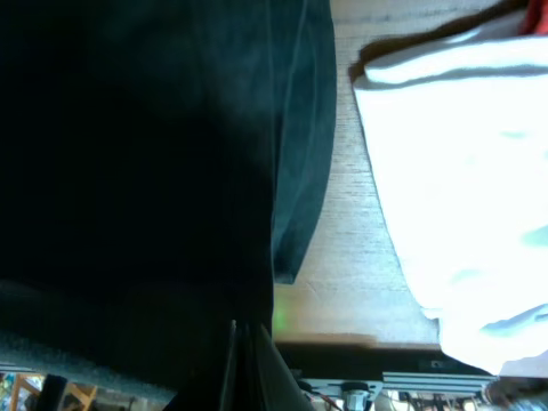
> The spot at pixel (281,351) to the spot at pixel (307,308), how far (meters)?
0.093 m
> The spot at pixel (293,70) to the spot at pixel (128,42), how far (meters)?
0.065 m
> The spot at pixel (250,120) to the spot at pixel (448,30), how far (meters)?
0.080 m
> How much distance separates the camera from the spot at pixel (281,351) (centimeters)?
37.4 cm
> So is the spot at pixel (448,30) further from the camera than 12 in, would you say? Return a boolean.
False
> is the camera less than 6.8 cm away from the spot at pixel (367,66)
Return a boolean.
False
